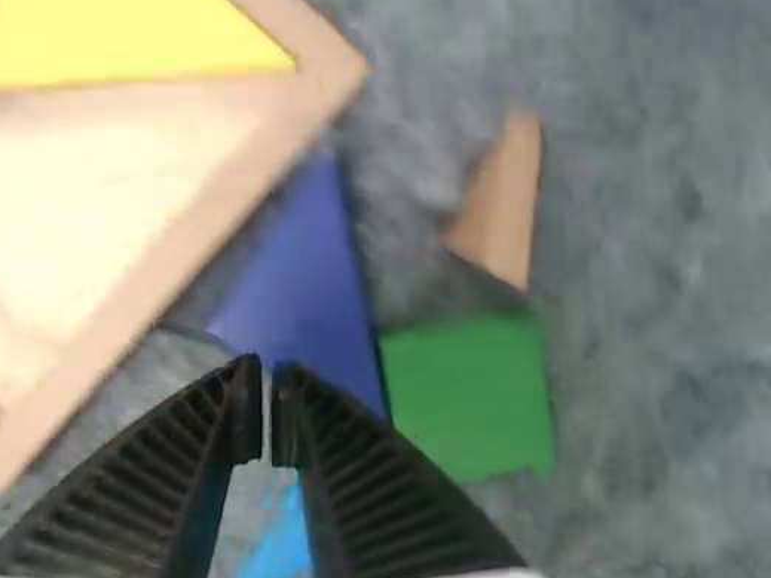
1. After a 90-degree clockwise rotation of the image, is the green square at [467, 394] positioned above or below the dark blue triangle at [305, 286]?
A. below
B. above
A.
2. From the camera's view, which way should the dark blue triangle at [305, 286] not be slid if it is meant to get closer to the green square at [467, 394] sideways: right or left?
A. right
B. left
B.
